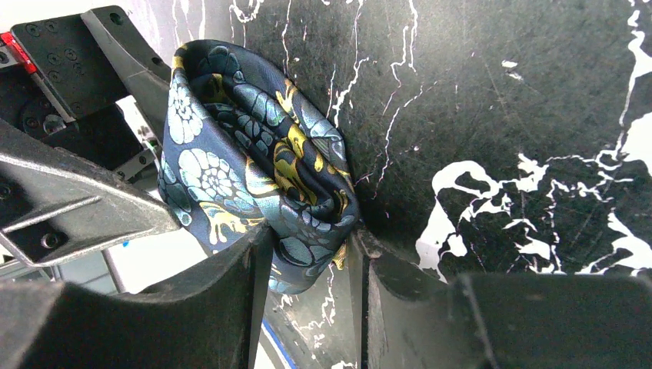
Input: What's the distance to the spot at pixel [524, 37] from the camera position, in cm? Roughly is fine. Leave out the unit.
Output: 8
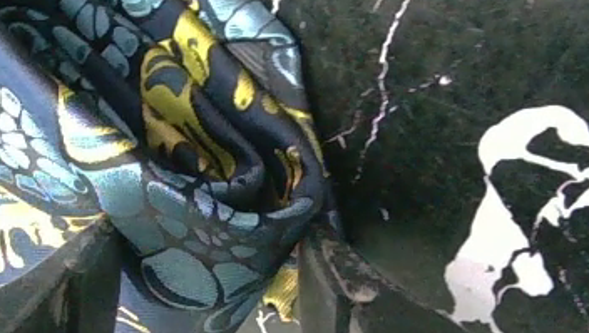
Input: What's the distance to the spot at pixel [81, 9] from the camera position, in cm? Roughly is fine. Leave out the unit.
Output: 15
